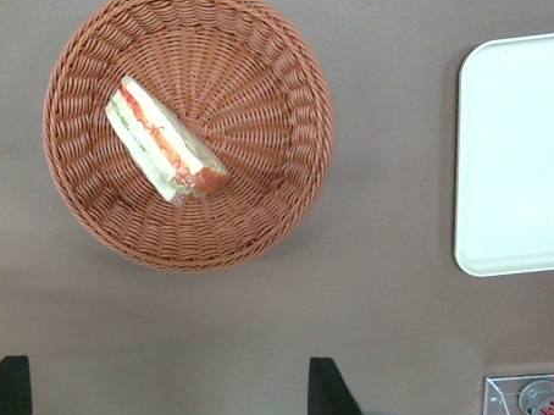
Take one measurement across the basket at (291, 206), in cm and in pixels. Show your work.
Actual size ≈ 29.0 cm
Opposite edges: (43, 125), (332, 125)
Size in the image = 332 − 43 = 289 px
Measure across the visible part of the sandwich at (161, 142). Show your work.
Actual size ≈ 5.6 cm
Opposite edges: (139, 165), (181, 123)
Size in the image = √((181 − 139)² + (165 − 123)²) = 59 px
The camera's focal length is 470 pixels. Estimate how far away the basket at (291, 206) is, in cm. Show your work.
Distance from the camera = focal length × actual size ÷ size in the image = 470 × 29.0 ÷ 289 = 47.2 cm
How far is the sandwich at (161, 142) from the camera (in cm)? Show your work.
Distance from the camera = focal length × actual size ÷ size in the image = 470 × 5.6 ÷ 59 = 44.6 cm
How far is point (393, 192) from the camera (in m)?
0.540
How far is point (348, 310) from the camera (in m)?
0.583
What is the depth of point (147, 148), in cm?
44.1
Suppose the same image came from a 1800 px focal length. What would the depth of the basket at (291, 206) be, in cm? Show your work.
Distance from the camera = focal length × actual size ÷ size in the image = 1800 × 29.0 ÷ 289 = 180.6 cm
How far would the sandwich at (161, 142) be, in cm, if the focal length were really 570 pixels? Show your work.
Distance from the camera = focal length × actual size ÷ size in the image = 570 × 5.6 ÷ 59 = 54.1 cm
